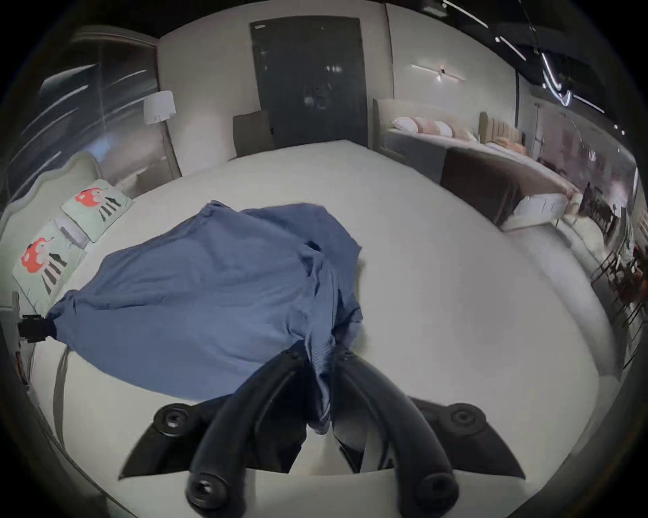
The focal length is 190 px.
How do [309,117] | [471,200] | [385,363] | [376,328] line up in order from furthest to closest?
[309,117], [471,200], [376,328], [385,363]

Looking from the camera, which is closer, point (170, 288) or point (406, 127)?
point (170, 288)

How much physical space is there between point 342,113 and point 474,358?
2.932m

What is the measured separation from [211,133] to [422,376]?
295.5 cm

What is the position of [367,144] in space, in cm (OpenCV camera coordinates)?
(65.0, -174.4, 252.0)

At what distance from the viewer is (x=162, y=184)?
1683 mm

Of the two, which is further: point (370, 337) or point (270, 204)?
point (270, 204)

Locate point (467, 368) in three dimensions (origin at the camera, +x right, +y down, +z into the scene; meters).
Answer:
(0.136, 0.103, 0.130)

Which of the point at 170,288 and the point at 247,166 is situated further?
the point at 247,166

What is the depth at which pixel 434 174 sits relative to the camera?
1439 mm

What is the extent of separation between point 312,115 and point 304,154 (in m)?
1.964

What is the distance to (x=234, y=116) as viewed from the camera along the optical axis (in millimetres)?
1360

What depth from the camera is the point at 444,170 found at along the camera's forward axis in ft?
4.271

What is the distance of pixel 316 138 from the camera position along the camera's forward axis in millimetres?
2338

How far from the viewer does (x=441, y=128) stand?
6.124 ft

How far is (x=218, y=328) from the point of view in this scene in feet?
0.546

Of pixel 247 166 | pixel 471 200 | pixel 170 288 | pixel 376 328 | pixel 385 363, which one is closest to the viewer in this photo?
pixel 385 363

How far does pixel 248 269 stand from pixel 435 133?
280.0 centimetres

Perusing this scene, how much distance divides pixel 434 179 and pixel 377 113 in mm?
1430

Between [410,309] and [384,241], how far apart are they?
0.117 meters

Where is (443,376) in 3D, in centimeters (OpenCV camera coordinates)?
(10.7, 10.5, 13.0)

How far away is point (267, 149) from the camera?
1538 millimetres

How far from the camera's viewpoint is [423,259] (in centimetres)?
23.9
